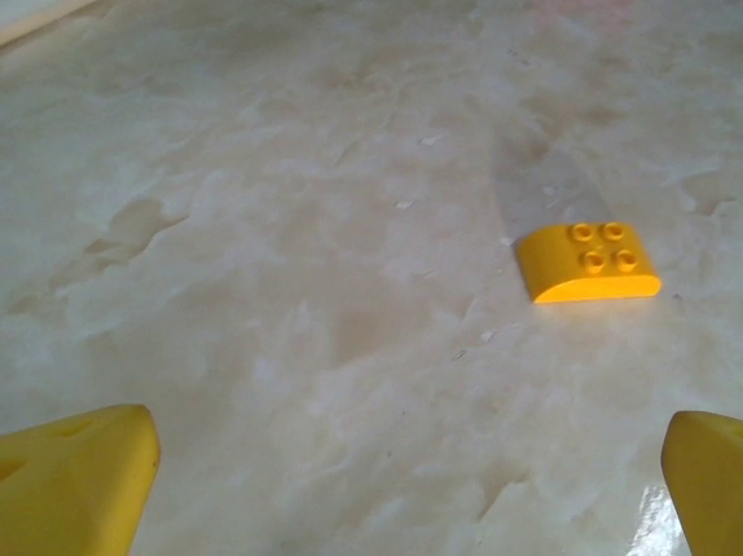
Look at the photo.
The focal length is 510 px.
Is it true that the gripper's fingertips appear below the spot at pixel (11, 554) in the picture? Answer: no
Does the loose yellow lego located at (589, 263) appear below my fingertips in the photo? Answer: no
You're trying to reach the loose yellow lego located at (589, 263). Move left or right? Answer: right
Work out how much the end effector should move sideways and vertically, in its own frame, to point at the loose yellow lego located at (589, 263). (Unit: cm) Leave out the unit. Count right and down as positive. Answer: (7.9, 3.1)
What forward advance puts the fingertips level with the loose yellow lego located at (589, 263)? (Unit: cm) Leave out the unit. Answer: 12.9
